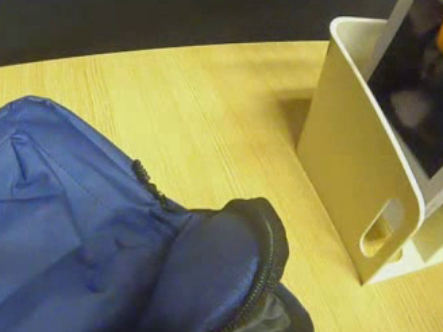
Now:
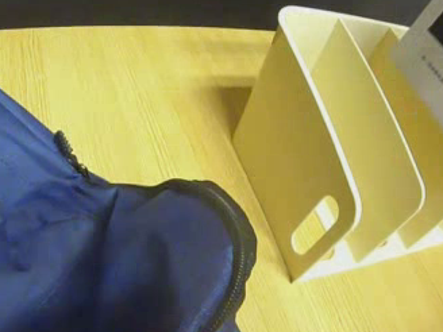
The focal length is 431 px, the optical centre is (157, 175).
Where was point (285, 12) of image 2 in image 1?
[336, 23]
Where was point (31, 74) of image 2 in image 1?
[97, 100]
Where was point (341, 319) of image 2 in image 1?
[410, 318]
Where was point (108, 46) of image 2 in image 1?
[169, 67]
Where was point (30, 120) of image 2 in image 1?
[110, 148]
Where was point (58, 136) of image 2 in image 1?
[136, 164]
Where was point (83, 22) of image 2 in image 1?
[142, 45]
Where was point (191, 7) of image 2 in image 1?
[244, 23]
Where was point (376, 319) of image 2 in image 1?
out of view
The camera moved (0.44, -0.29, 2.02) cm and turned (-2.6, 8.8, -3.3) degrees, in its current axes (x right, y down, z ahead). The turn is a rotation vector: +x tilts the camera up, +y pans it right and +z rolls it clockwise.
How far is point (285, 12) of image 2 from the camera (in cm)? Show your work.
Same point in image 1: (336, 23)
Lens distortion: too large to triangulate
Depth ≈ 38.2 cm
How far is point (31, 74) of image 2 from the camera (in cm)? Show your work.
Same point in image 1: (97, 100)
Lens distortion: too large to triangulate
Depth ≈ 51.1 cm
